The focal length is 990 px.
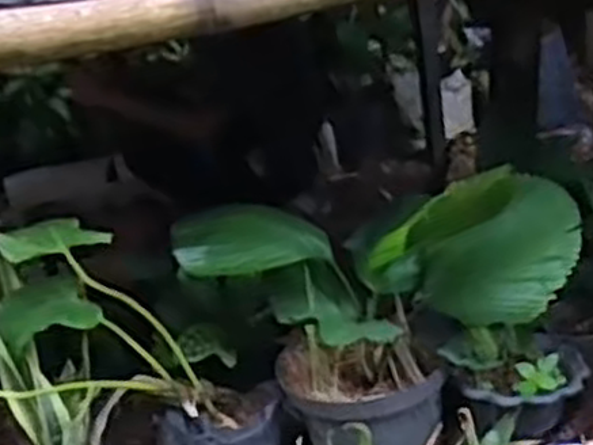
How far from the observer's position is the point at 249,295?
1781 mm

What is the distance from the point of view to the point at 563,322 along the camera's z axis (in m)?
1.965

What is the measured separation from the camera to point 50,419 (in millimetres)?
1449

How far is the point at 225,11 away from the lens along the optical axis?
3.512ft

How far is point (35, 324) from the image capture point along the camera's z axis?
4.361 feet

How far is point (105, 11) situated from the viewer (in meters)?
1.045

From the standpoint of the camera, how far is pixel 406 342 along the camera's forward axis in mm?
1621

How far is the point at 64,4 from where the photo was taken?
3.419ft
